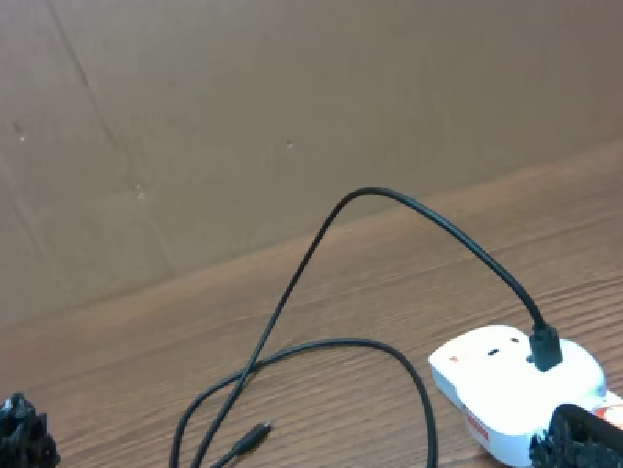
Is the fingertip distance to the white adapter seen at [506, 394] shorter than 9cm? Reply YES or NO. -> NO
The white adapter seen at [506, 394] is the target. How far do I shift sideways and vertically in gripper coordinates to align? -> right by 10.5cm / down by 10.9cm
